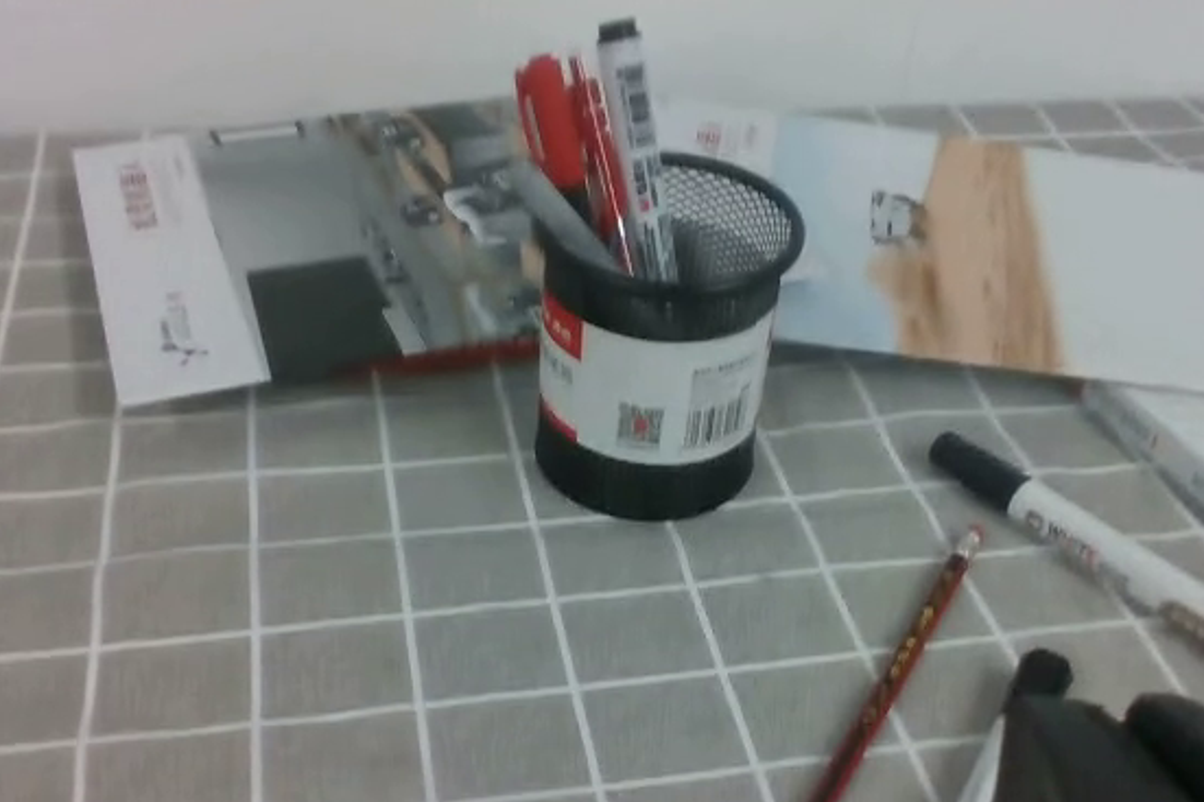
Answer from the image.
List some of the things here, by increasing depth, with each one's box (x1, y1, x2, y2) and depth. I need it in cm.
- white marker pen: [597, 20, 677, 282]; 43.3 cm
- red pen: [516, 55, 592, 221]; 43.6 cm
- red pen: [570, 55, 634, 273]; 44.4 cm
- black mesh pen holder: [535, 153, 804, 520]; 44.8 cm

